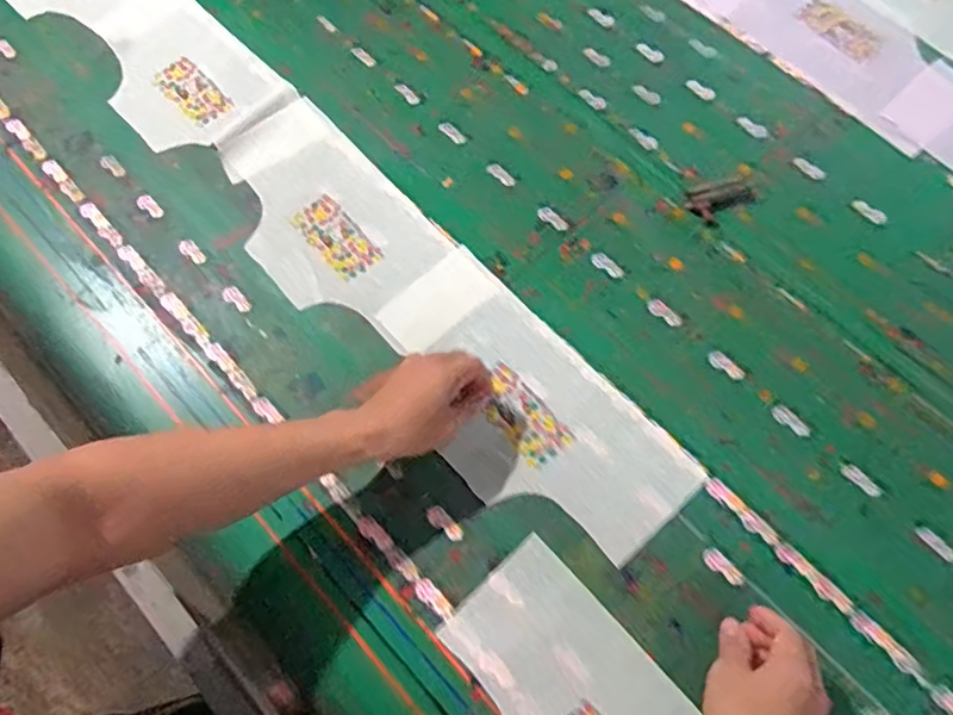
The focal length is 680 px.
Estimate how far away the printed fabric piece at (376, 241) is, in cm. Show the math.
Endpoints: (232, 137), (444, 337)
Actual size ≈ 31.0 cm
Size in pixels = sqrt((444 - 232)^2 + (337 - 137)^2) = 291 px
Depth = focal length * actual size / size in pixels = 680 * 31.0 / 291 = 72.4 cm
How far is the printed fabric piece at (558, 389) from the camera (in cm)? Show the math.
Endpoints: (390, 298), (651, 538)
Actual size ≈ 33.6 cm
Size in pixels = sqrt((651 - 390)^2 + (538 - 298)^2) = 355 px
Depth = focal length * actual size / size in pixels = 680 * 33.6 / 355 = 64.4 cm
